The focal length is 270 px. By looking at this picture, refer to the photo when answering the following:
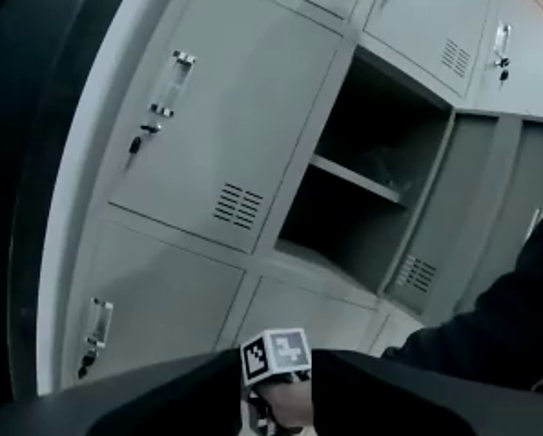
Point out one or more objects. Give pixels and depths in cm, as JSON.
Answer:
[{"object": "locker bank", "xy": [226, 124], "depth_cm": 43.1}]

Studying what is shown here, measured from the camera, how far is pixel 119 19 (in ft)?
1.05

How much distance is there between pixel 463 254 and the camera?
0.42m

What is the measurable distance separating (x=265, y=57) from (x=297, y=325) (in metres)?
0.49

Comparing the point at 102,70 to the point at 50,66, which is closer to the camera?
the point at 50,66

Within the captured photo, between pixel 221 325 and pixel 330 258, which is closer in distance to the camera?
pixel 221 325

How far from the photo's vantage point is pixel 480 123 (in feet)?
1.43

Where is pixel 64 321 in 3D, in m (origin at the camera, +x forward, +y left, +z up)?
(0.452, 0.407, -0.202)

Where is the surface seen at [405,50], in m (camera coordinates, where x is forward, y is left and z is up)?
(0.446, -0.253, 0.323)

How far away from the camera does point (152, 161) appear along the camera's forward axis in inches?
16.69

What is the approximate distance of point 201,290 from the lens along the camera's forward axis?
477 mm

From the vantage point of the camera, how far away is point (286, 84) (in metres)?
0.43

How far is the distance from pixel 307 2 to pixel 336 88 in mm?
165

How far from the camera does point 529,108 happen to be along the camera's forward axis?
1.669 ft

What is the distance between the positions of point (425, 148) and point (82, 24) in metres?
0.62

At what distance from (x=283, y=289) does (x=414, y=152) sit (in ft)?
1.33

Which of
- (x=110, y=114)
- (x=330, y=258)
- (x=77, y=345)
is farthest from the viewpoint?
(x=330, y=258)

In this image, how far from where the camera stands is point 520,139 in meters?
0.37
